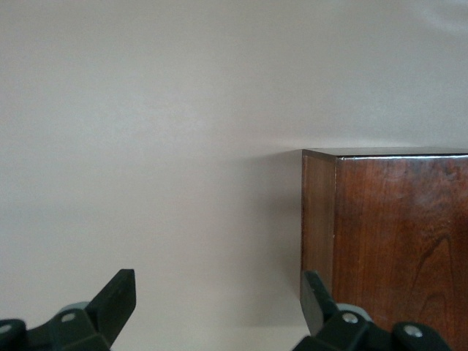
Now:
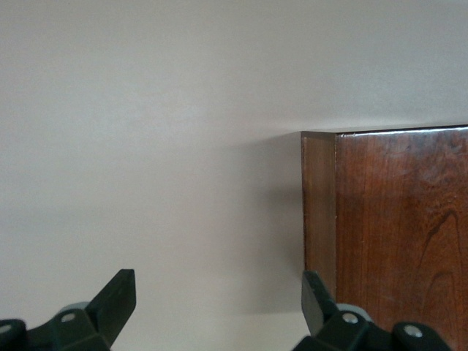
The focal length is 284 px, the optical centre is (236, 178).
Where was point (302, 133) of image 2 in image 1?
[303, 151]
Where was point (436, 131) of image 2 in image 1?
[432, 158]
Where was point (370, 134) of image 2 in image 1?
[369, 158]
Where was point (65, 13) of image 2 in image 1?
[80, 26]
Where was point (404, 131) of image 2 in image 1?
[402, 156]
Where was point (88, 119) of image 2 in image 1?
[96, 128]
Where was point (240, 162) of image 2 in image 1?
[242, 176]
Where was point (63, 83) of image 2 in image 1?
[74, 92]
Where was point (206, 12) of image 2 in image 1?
[216, 31]
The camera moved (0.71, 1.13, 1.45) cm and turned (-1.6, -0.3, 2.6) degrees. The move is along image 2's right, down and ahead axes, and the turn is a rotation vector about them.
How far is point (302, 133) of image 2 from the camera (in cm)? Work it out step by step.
In image 1: (303, 151)
Lens distortion: small
Without the rotation = (303, 151) rotated by (1.6, 0.3, -2.6) degrees = (303, 140)
Disparity in y = 140 − 133 = 7 px, too small to triangulate
Estimated depth ≈ 56.5 cm
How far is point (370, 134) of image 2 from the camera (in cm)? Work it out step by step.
In image 1: (369, 158)
Lens distortion: small
Without the rotation = (369, 158) rotated by (1.6, 0.3, -2.6) degrees = (370, 144)
Disparity in y = 144 − 134 = 10 px
Pixels from centre = 144 − 178 = -34 px
Depth = (focal length × move down − pixels from centre × move ahead) ÷ disparity = (284 × 1.13 − (-34) × 1.45) ÷ 10 = (320.92 − (-49.3)) ÷ 10 = 370.22 ÷ 10 = 37.0 cm
